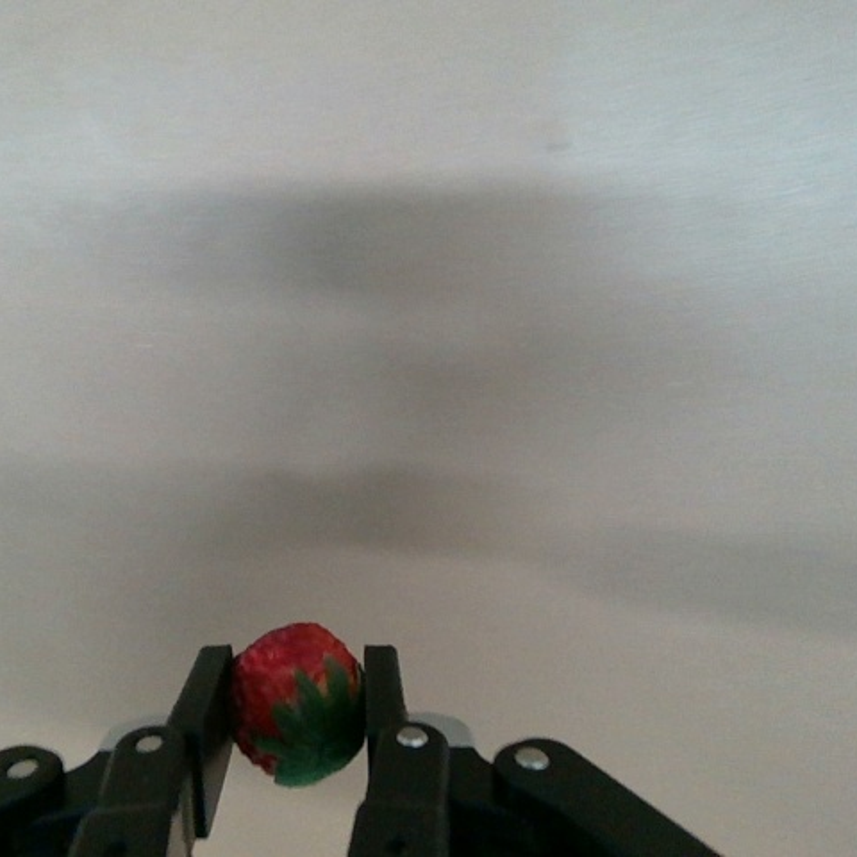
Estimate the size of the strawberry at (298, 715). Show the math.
True span ≈ 3.0 cm
Edges: (293, 624), (302, 784)
Span in the image = sqrt((302 - 293)^2 + (784 - 624)^2) = 160 px
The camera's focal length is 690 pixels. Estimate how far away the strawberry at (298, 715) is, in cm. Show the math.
Distance = focal length * true span / span in the image = 690 * 3.0 / 160 = 12.9 cm
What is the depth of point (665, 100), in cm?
18.8
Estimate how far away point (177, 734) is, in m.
0.12
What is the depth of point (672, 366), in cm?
20.8
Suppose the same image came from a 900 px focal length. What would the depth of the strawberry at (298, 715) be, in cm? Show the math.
Distance = focal length * true span / span in the image = 900 * 3.0 / 160 = 16.9 cm
